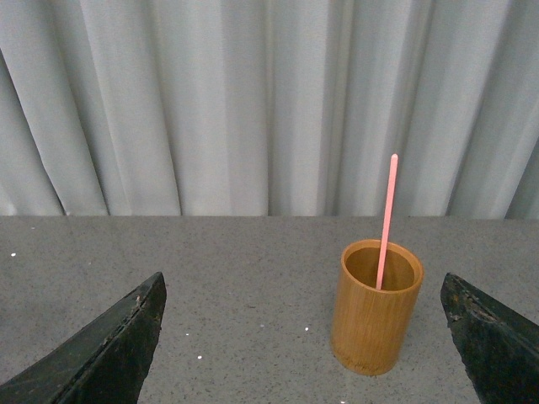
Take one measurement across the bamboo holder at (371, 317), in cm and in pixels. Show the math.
True span ≈ 7.5 cm
Opposite edges: (336, 295), (410, 318)
Apparent span = √((410 − 336)² + (318 − 295)²) = 77 px
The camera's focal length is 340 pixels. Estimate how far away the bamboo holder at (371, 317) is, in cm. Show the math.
Depth = focal length × true span / apparent span = 340 × 7.5 / 77 = 33.1 cm
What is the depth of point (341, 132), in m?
0.63
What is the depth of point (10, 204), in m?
0.65
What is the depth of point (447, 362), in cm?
38.5
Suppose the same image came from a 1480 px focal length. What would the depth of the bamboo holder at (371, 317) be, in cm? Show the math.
Depth = focal length × true span / apparent span = 1480 × 7.5 / 77 = 144.2 cm
